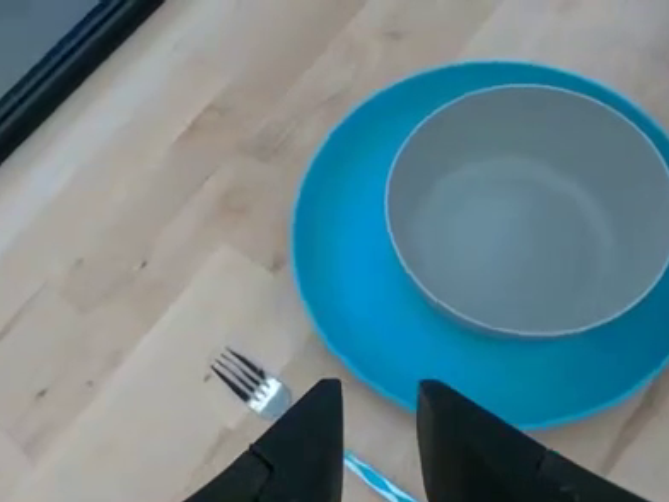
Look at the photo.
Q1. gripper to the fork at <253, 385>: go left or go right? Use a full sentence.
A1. The fork at <253, 385> is positioned to the gripper's left.

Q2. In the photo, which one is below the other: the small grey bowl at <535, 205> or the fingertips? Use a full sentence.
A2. The fingertips appear below the small grey bowl at <535, 205> in the photo.

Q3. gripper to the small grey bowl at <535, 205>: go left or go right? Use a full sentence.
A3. The small grey bowl at <535, 205> is positioned to the gripper's right.

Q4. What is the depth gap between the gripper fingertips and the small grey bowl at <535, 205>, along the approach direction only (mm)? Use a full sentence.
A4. The approach depth from the fingertips to the small grey bowl at <535, 205> is about 267 mm.

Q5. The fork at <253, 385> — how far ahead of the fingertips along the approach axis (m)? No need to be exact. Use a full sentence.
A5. The fork at <253, 385> lies ahead of the gripper tips, along the gripper axis, by 0.22 m.

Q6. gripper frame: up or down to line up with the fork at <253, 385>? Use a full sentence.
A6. For pointing at the fork at <253, 385>, the required vertical shift in the gripper frame is down.

